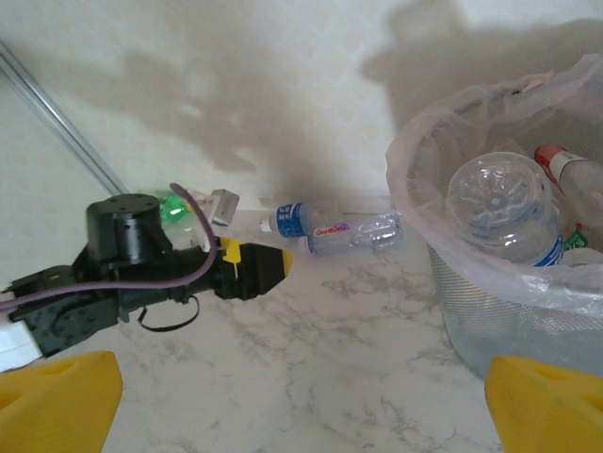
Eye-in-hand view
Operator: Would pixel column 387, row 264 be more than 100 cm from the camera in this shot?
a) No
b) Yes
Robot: a)
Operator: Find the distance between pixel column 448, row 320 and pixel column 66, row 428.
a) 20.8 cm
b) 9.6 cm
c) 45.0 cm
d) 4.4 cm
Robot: c)
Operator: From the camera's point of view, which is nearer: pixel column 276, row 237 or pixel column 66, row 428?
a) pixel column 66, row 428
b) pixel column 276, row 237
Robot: a)
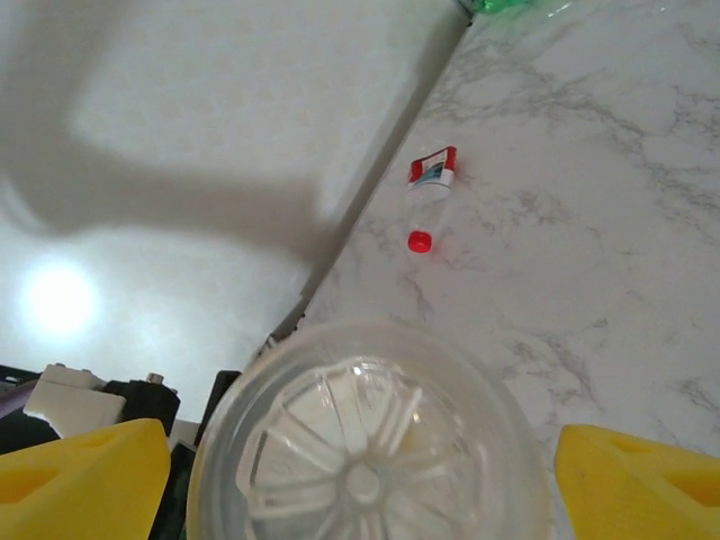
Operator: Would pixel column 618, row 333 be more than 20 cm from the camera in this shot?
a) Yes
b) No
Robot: a)
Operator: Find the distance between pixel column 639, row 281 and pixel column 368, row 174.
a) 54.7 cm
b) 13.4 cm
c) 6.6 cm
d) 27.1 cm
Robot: a)
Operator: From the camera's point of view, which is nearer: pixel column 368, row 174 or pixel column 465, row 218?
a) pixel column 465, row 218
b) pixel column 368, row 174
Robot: a)
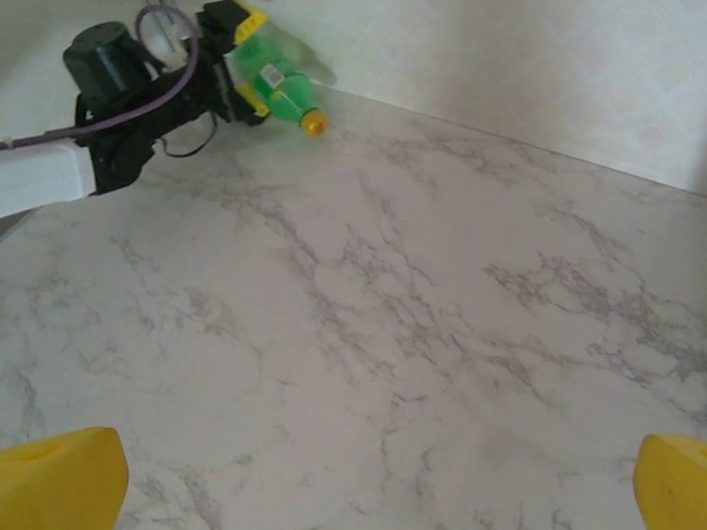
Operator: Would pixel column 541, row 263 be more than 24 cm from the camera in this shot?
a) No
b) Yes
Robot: b)
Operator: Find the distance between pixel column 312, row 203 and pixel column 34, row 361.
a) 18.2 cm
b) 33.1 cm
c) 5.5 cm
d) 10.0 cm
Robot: b)
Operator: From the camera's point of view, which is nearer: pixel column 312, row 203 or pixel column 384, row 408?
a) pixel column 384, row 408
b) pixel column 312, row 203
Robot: a)
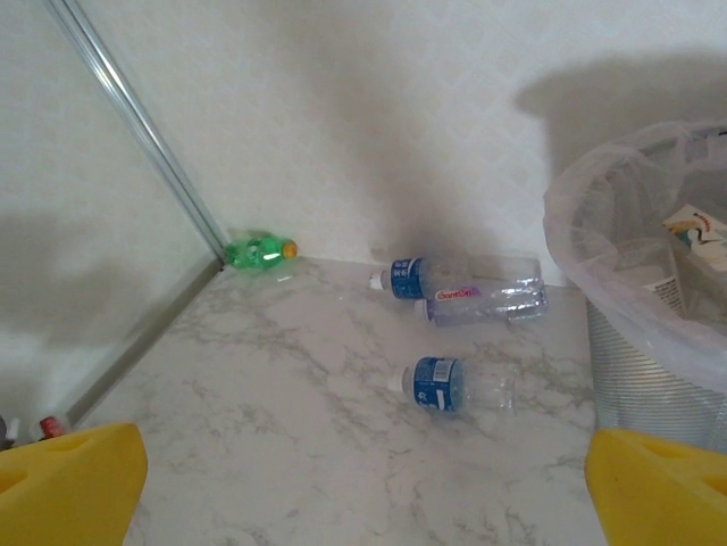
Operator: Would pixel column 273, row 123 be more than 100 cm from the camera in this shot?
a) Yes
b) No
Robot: b)
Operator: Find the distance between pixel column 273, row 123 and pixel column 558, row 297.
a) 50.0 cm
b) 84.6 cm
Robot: a)
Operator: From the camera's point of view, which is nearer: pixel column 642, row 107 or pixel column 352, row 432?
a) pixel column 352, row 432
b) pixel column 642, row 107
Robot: b)
